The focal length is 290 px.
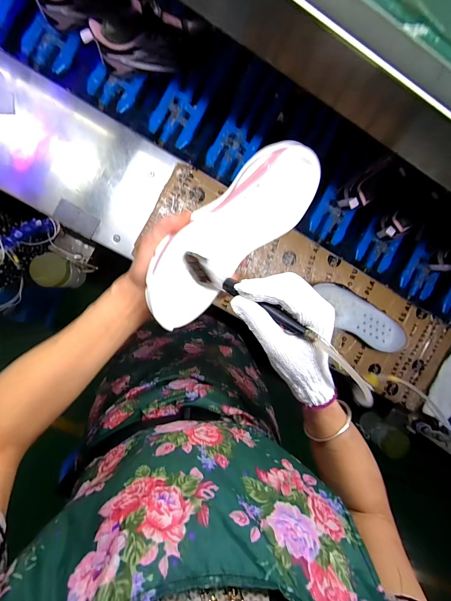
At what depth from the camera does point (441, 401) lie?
692mm

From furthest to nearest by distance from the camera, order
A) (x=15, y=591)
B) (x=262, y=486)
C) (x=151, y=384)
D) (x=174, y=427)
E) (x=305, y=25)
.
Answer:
(x=305, y=25) → (x=151, y=384) → (x=174, y=427) → (x=262, y=486) → (x=15, y=591)

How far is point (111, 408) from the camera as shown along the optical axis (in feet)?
1.350

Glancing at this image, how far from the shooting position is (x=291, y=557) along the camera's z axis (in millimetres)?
196

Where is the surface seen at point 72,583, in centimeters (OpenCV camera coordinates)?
(-8.7, 16.1, 16.4)

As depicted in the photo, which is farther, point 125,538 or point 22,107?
point 22,107

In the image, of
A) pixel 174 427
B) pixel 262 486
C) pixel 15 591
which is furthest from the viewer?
pixel 174 427

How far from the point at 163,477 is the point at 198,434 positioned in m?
0.064

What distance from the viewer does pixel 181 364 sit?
46.6 centimetres

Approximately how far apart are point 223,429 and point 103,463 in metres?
0.127

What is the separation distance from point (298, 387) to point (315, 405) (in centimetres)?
2.7

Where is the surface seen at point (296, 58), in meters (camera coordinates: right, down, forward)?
(0.144, -0.489, 0.586)

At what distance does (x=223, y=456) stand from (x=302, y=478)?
7.6 cm

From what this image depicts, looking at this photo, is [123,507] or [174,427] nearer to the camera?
[123,507]

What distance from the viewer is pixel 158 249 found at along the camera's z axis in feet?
1.010

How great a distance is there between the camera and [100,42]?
0.514m

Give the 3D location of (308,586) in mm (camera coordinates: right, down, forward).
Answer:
(53, 182, 184)

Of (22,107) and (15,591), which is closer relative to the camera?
(15,591)

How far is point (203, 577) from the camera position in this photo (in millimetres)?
168

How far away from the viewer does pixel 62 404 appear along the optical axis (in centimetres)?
32.5

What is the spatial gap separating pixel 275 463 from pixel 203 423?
0.080 m

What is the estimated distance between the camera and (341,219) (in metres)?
0.680

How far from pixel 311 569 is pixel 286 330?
0.176 metres
